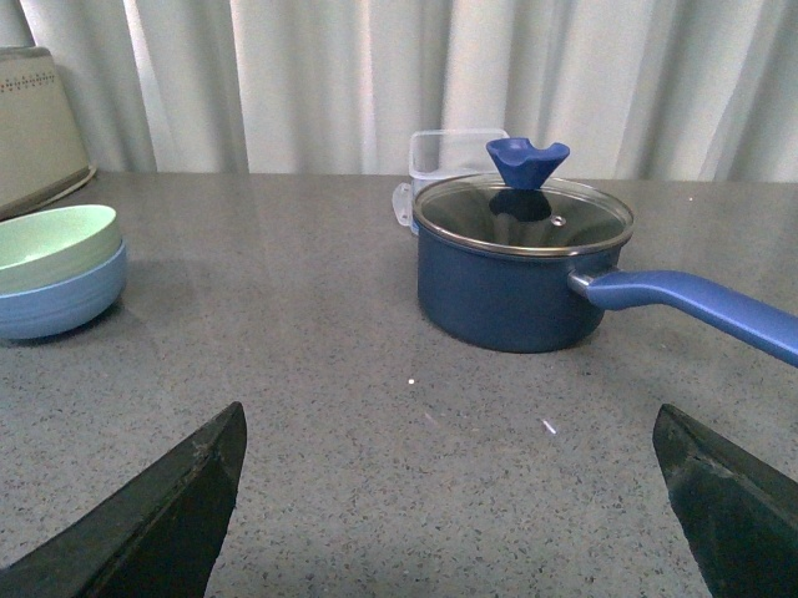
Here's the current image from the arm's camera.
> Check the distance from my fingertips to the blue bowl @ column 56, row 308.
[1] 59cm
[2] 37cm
2
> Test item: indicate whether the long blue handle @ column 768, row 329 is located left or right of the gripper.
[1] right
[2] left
1
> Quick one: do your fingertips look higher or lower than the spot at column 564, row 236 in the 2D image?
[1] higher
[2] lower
2
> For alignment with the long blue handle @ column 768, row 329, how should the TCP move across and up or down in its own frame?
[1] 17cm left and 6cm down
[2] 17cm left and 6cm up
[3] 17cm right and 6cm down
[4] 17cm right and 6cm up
3
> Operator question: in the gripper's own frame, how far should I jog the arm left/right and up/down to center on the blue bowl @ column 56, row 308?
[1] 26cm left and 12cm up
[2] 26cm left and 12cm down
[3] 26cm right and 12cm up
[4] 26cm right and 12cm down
2
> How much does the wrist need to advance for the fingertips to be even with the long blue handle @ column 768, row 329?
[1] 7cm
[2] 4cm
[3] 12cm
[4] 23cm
3
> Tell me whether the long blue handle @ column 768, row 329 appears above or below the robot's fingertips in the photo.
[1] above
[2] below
1
